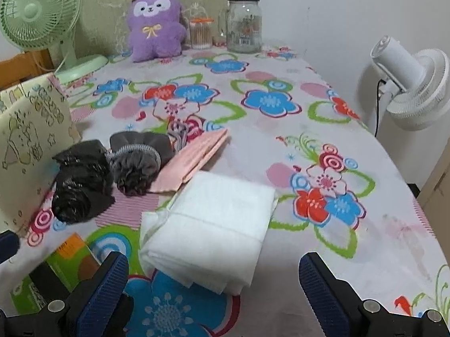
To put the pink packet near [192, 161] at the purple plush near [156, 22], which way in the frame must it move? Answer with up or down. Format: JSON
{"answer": "up"}
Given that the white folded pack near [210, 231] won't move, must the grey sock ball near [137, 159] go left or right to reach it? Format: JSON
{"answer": "right"}
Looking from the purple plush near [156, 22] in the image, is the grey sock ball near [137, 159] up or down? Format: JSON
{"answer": "down"}
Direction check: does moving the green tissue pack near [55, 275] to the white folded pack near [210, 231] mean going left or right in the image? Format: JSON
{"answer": "right"}
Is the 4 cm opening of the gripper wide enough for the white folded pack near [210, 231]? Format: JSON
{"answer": false}
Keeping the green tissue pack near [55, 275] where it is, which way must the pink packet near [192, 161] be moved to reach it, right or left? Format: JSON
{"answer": "left"}
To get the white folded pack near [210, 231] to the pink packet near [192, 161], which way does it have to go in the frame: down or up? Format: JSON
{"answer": "up"}
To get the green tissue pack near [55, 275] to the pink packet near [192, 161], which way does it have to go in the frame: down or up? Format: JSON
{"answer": "up"}
